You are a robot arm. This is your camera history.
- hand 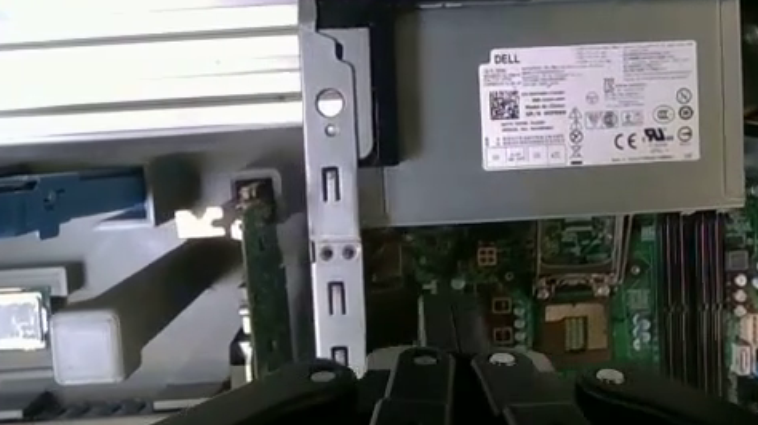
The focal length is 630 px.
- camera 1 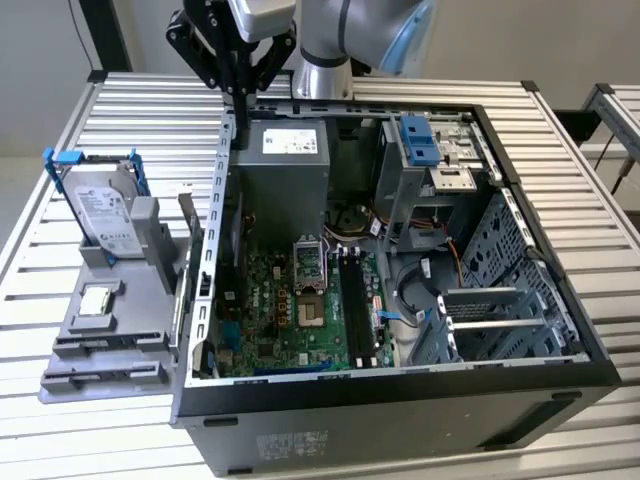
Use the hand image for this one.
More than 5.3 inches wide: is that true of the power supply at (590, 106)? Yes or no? No.
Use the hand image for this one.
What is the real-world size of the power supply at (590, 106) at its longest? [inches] 4.8 inches.
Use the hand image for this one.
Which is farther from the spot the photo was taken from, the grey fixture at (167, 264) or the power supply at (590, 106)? The grey fixture.
